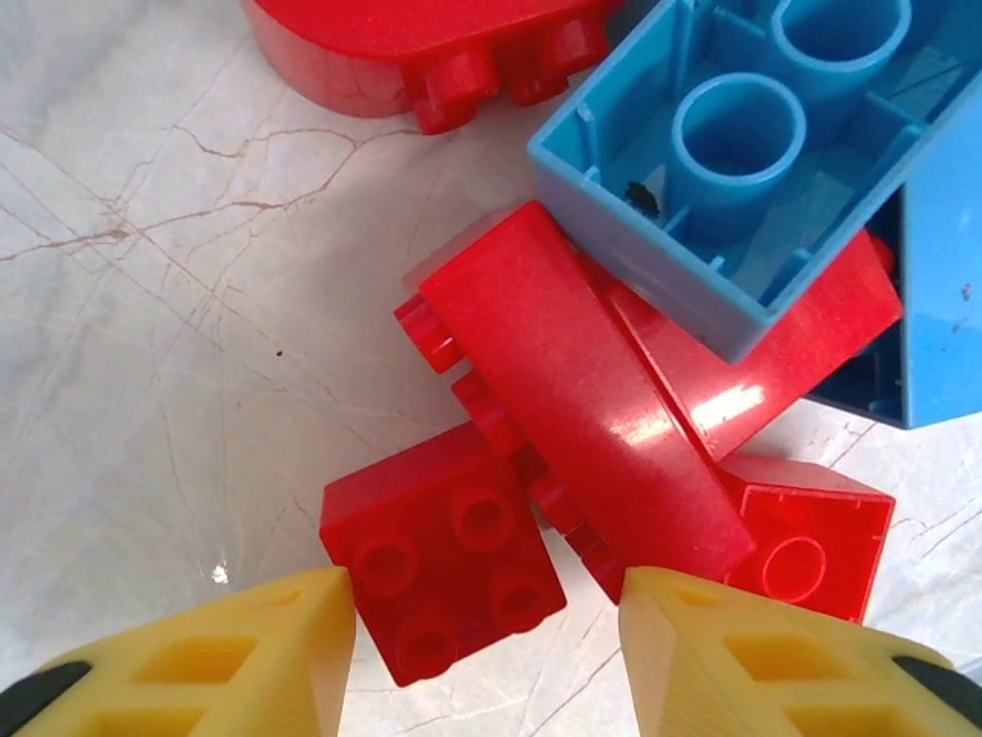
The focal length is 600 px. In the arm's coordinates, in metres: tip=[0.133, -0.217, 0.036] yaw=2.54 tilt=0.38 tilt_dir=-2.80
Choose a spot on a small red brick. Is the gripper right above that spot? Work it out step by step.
Small red brick: at (445, 576)
Where the gripper would land: (487, 598)
Offset right in the image ≈ -0.006 m
Offset up in the image ≈ 0.004 m
Image right, in the arm's axes = (cos(yaw), sin(yaw)) = (cos(2.54), sin(2.54)) = (-0.824, 0.566)
Image up, in the arm's axes = (-sin(yaw), cos(yaw)) = (-0.566, -0.824)
Move = offset right × image right + offset up × image up = -0.006 × (-0.824, 0.566) + 0.004 × (-0.566, -0.824) = (0.003, -0.007) m
Target = tip + move = (0.133, -0.217) + (0.003, -0.007) = (0.136, -0.224) m
Distance to move = √(0.003² + (-0.007)²) = 0.008 m
Lined up (within 0.02 m)? 0.008 < 0.02, so yes
